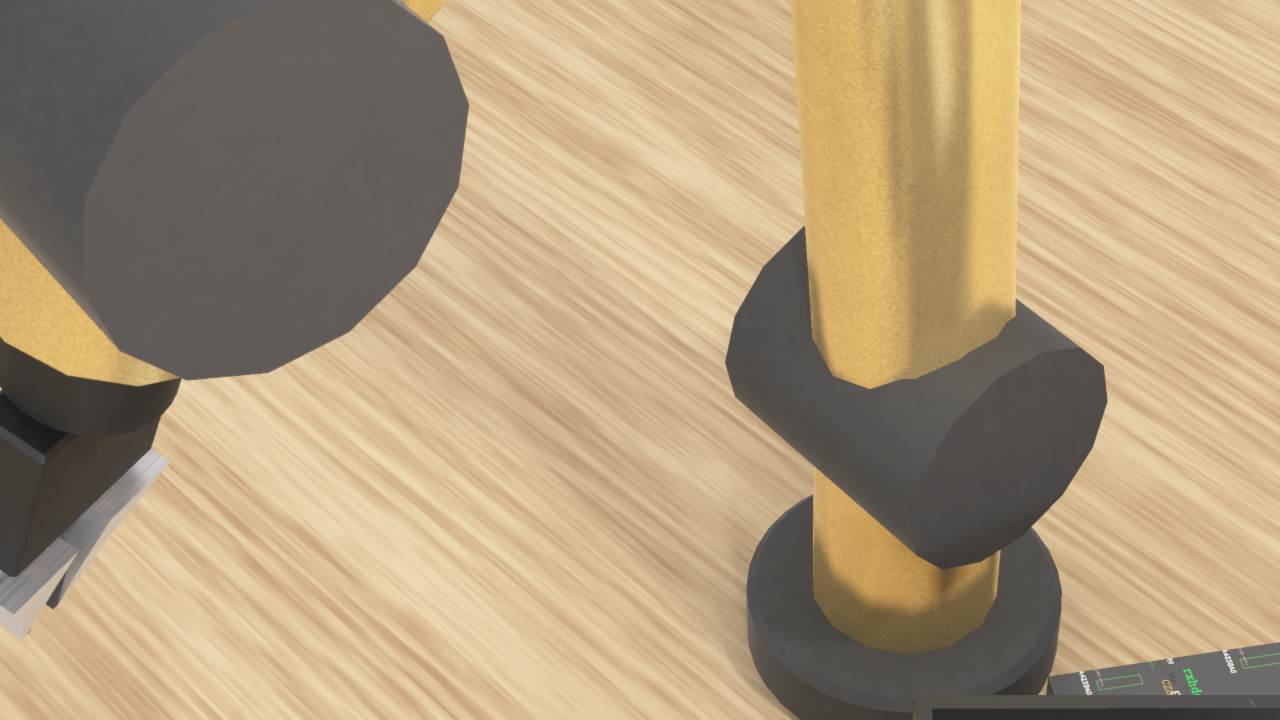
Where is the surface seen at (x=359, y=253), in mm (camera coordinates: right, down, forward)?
(-68, -26, 621)

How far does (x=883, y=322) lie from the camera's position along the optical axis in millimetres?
951

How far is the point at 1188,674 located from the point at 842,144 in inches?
11.23

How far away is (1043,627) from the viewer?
109.2cm

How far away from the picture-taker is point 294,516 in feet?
3.95

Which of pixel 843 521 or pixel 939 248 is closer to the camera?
pixel 939 248

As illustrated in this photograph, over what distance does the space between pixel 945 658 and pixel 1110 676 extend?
7.9 centimetres

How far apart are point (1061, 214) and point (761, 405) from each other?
1.184 ft

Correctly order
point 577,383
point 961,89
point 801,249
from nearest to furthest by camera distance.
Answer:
1. point 961,89
2. point 801,249
3. point 577,383

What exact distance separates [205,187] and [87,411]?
12.3 centimetres

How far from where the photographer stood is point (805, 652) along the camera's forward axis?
1.09 m

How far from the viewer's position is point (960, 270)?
93.2cm

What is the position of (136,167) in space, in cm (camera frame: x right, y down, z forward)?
(-11.1, -4.2, 56.3)

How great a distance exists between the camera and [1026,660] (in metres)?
1.08

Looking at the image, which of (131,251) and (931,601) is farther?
(931,601)

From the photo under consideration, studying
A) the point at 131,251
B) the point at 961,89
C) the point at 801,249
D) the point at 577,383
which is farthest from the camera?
the point at 577,383

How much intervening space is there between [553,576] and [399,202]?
567 mm

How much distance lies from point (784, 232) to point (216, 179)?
2.550 ft

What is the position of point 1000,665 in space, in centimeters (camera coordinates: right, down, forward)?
(15.2, 12.9, 107.8)

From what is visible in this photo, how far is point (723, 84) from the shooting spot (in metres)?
1.43

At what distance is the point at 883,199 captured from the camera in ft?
2.97

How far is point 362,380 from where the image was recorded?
1.27m

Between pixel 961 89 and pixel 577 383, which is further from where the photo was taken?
pixel 577 383
